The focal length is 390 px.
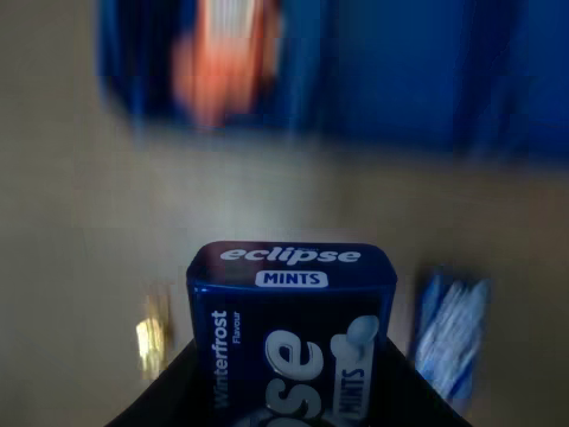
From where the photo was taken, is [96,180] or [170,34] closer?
[170,34]

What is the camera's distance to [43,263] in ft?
0.903

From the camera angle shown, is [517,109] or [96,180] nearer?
[517,109]

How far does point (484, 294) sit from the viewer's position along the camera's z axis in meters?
0.223

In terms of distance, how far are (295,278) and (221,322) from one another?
0.046ft

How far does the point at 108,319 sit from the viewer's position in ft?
0.894

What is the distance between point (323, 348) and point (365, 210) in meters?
0.195

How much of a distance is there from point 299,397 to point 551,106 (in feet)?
0.802

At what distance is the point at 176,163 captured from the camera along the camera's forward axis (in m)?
0.262

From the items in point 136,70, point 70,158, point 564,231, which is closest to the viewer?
point 136,70

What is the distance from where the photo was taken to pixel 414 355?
0.242m

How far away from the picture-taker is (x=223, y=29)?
0.205 metres

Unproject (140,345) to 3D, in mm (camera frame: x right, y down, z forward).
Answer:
(-99, 92, 271)

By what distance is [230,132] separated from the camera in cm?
25.7

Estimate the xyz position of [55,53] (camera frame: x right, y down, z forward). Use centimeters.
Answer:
(-15.4, -10.7, 26.6)

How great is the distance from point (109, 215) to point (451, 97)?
0.234 meters

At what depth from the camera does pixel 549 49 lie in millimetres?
225
